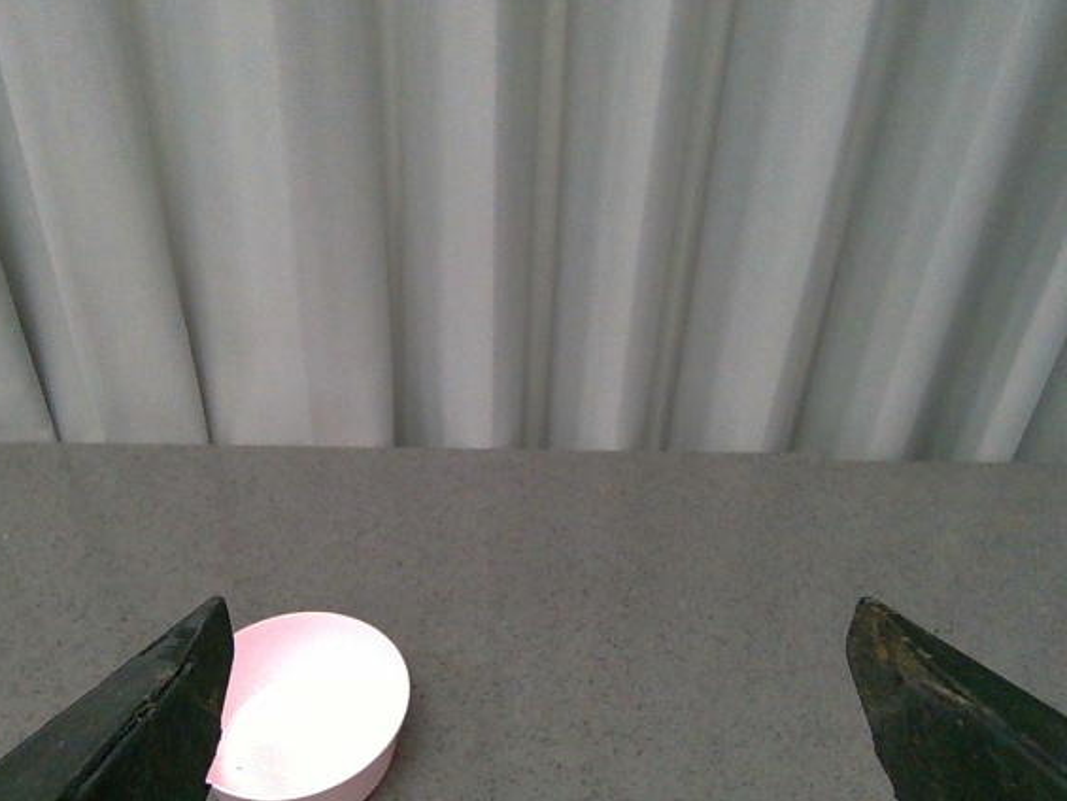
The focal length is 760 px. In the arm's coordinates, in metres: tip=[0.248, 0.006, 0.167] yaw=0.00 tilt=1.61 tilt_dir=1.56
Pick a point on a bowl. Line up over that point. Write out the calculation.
Bowl: at (318, 684)
Where the gripper would land: below the picture
Offset right in the picture ≈ -0.100 m
Offset up in the picture ≈ 0.257 m
Picture right, in the arm's axes = (cos(yaw), sin(yaw)) = (cos(0.00), sin(0.00)) = (1.000, 0.000)
Picture up, in the arm's axes = (-sin(yaw), cos(yaw)) = (0.000, 1.000)
Move = offset right × picture right + offset up × picture up = -0.100 × (1.000, 0.000) + 0.257 × (0.000, 1.000) = (-0.100, 0.257) m
Target = tip + move = (0.248, 0.006) + (-0.100, 0.257) = (0.148, 0.263) m
Distance to move = √((-0.100)² + 0.257²) = 0.276 m
Lined up before moving (within 0.02 m)? 0.276 ≥ 0.02, so no
